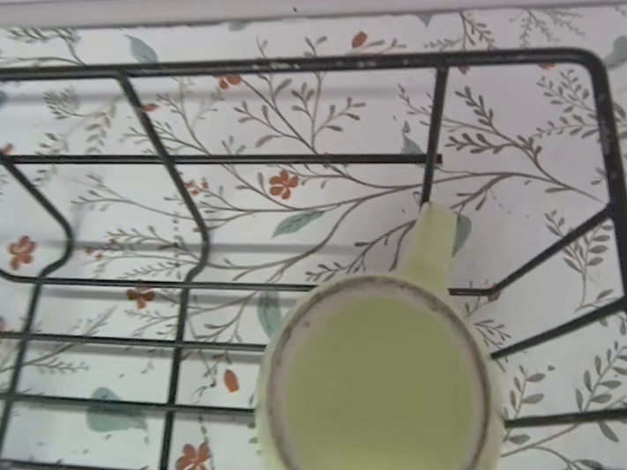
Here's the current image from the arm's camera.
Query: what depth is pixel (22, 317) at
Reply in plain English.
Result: The depth is 12.2 inches.
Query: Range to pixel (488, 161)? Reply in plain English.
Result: 12.1 inches from the camera.
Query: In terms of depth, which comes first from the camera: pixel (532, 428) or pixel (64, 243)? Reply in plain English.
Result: Pixel (532, 428).
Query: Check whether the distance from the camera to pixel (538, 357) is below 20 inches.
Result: yes
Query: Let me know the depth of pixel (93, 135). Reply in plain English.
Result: Somewhere near 13.4 inches.
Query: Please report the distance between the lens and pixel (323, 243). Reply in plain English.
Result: It's roughly 12.0 inches from the lens.
